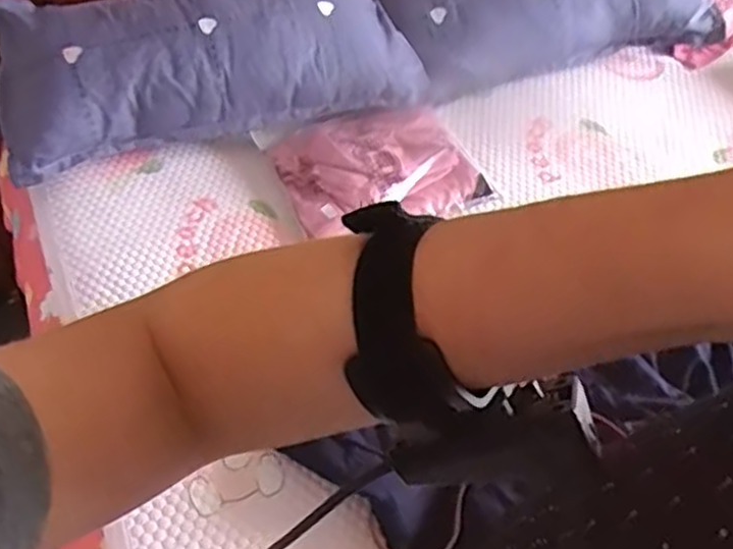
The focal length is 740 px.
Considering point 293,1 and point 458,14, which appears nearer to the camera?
point 293,1

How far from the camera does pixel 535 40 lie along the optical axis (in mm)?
1392

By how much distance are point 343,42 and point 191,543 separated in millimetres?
807

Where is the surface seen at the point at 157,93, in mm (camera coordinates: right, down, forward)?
(-322, -279, 1096)

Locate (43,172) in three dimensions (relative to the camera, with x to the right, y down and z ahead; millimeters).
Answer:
(-490, -154, 1064)

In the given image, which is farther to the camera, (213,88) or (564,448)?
(213,88)

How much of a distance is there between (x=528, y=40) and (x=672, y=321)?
1286mm

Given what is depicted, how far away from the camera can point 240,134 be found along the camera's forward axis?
120.7 centimetres

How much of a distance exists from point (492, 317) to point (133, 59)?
38.77 inches

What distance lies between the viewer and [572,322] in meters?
0.212

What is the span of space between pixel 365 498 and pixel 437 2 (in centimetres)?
89.4

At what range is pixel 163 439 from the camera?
27.4 centimetres

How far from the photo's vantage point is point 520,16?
4.441ft

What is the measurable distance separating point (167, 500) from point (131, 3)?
79.1cm

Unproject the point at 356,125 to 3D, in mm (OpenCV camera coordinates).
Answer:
(-19, -249, 1224)

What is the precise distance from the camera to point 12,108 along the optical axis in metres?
1.070

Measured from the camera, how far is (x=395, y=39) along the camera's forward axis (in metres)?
1.286

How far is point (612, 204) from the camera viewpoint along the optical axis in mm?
205

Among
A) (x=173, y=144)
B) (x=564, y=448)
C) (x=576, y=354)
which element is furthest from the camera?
(x=173, y=144)

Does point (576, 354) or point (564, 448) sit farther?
point (564, 448)

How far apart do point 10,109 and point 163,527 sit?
0.671 meters

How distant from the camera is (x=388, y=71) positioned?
126.0cm

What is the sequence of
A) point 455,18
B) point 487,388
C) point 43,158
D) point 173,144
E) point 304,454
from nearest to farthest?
point 487,388
point 304,454
point 43,158
point 173,144
point 455,18
